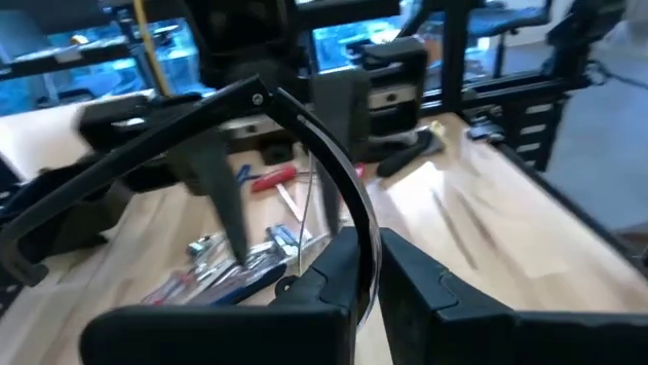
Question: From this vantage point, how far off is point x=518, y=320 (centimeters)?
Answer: 3.4 centimeters

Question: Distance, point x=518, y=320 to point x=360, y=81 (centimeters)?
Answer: 14.1 centimeters

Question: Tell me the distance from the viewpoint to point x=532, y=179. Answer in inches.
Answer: 17.1 inches

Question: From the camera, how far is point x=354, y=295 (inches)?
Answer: 2.6 inches

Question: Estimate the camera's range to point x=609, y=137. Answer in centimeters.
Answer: 161.1 centimeters

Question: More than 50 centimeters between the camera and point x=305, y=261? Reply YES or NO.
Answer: NO

